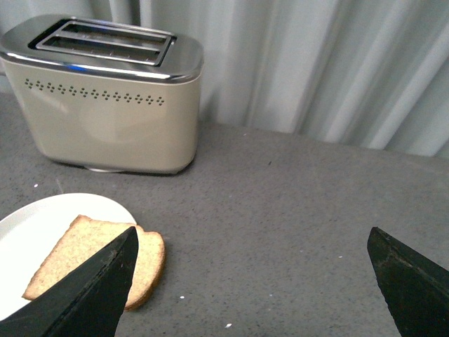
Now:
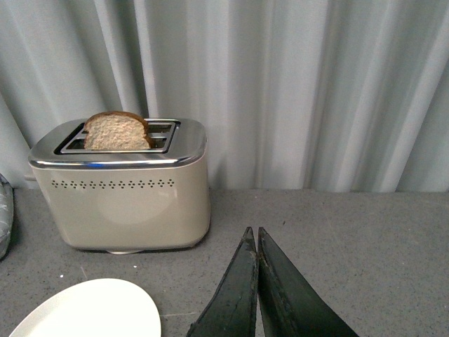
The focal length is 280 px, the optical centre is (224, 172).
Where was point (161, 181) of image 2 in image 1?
[149, 98]
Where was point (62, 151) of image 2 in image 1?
[38, 46]
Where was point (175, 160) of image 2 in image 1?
[167, 76]
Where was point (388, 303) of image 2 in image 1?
[355, 248]
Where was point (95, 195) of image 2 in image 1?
[74, 103]
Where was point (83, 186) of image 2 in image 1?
[61, 91]
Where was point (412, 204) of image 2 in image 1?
[396, 163]
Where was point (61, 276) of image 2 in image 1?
[35, 185]
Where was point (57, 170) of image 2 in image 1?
[31, 67]
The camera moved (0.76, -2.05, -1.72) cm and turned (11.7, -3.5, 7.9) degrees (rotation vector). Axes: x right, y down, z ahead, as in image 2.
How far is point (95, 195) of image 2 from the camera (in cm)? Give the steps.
In image 1: (74, 103)
Lens distortion: small
Without the rotation = (74, 103) rotated by (-11.7, 3.5, -7.9) degrees = (94, 181)
Disparity in y = 181 - 195 = -14 px
Pixels from centre = 181 - 172 = 9 px
Depth = (focal length * move down - pixels from centre * move ahead) / disparity = (280 * (-2.05) - 9 * (-1.72)) / (-14) = (-574 - (-15.48)) / (-14) = -558.52 / (-14) = 39.9 cm
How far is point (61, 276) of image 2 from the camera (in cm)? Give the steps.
In image 1: (35, 185)
Lens distortion: small
Without the rotation = (35, 185) rotated by (-11.7, 3.5, -7.9) degrees = (60, 267)
Disparity in y = 267 - 276 = -9 px, too small to triangulate
Depth ≈ 43.2 cm
